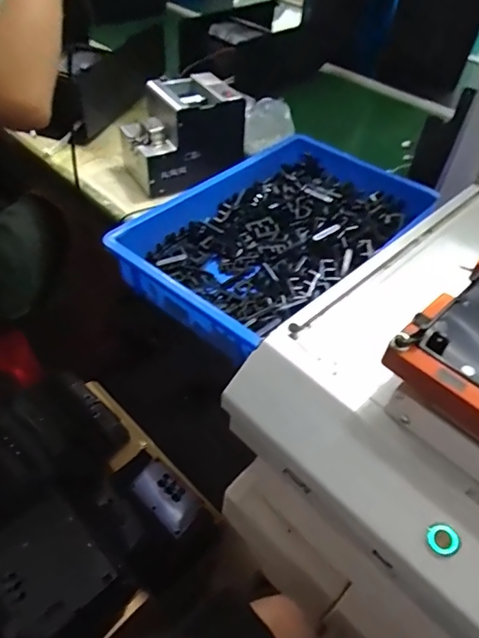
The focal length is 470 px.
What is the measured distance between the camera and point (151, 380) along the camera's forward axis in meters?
1.662

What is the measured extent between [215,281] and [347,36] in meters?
1.050

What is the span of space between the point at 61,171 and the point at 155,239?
1.208 ft

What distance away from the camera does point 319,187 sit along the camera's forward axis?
0.752 m

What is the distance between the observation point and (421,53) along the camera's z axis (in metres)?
1.280

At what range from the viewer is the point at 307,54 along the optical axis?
51.57 inches

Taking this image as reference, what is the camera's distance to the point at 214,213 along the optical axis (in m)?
0.739

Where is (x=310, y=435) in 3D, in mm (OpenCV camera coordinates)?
(58, 95, 384)

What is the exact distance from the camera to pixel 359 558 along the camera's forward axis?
0.596 metres

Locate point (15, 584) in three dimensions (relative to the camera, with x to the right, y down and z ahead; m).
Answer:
(-0.308, 0.365, 0.650)

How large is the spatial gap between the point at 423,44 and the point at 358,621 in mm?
1350

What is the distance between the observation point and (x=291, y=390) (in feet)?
1.280

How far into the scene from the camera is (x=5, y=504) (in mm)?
715

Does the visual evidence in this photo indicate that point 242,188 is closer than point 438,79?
Yes

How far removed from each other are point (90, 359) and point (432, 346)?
144.4cm

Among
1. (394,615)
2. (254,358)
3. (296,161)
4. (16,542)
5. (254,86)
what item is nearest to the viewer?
(254,358)

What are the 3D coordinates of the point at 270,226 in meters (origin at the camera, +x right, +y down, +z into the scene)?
(0.047, -0.141, 0.722)

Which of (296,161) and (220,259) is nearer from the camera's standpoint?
(220,259)

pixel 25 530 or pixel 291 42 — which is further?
pixel 291 42

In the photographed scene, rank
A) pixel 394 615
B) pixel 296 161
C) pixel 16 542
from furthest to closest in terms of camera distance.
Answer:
pixel 296 161 > pixel 16 542 > pixel 394 615

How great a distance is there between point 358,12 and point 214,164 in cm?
80.4

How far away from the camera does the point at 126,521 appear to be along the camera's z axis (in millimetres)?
728

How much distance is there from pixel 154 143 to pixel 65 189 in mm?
326
